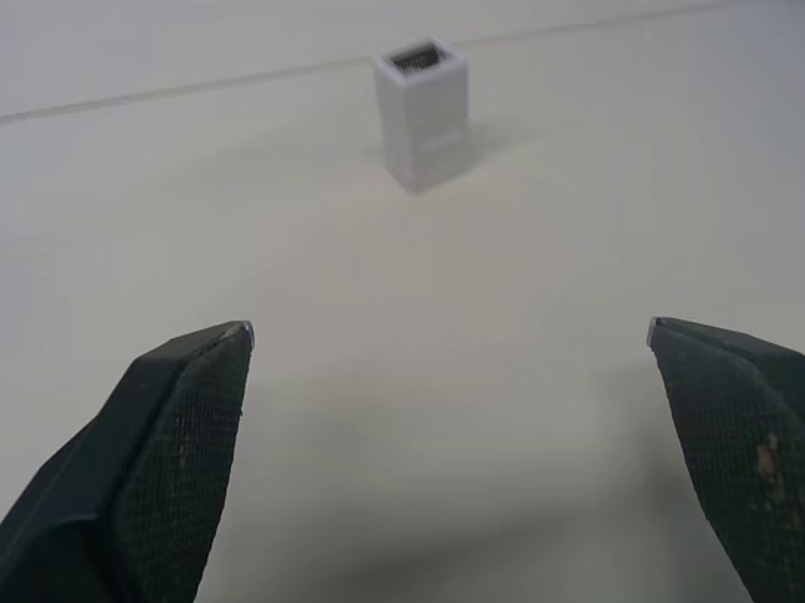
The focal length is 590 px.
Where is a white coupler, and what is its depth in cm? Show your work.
Pixel: (422, 110)
Edge pixels: (417, 43), (435, 185)
Apparent span = sqrt((435 - 417)^2 + (185 - 43)^2) = 143 px
Physical span ≈ 4.0 cm
Depth = focal length * physical span / apparent span = 590 * 4.0 / 143 = 16.5 cm
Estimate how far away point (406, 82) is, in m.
0.15
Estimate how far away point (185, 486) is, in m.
0.07
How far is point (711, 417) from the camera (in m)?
0.08
